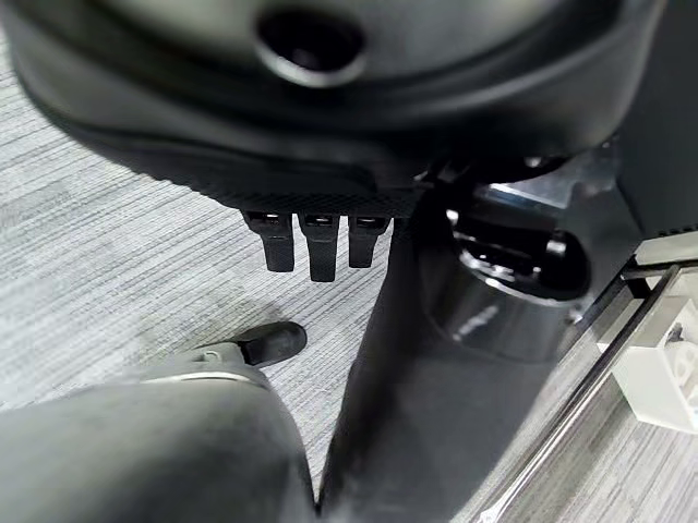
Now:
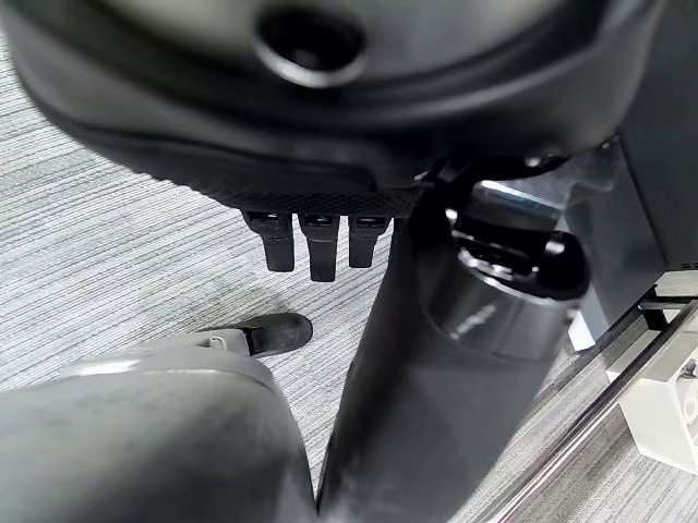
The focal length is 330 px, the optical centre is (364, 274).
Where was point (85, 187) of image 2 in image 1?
[63, 220]
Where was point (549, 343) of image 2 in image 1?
on the gripper
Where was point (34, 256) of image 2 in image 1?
[19, 294]
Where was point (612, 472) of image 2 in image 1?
[613, 441]
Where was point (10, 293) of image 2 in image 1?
[1, 333]
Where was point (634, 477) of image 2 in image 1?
[635, 444]
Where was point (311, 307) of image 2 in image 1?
[303, 314]
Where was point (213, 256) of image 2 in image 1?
[199, 274]
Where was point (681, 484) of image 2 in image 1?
[681, 445]
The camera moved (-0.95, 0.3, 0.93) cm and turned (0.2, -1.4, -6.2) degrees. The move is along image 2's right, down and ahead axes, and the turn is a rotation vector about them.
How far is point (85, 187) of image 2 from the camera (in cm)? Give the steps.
In image 1: (63, 220)
Lens distortion: small
Without the rotation = (63, 220) rotated by (-0.2, 1.4, 6.2) degrees = (85, 191)
Shift in y = 191 − 187 = 4 px, too small to triangulate
Estimated depth ≈ 48.9 cm
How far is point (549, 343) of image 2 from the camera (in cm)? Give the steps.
In image 1: it moves with the camera, so can't triangulate
Estimated depth ≈ 6.2 cm
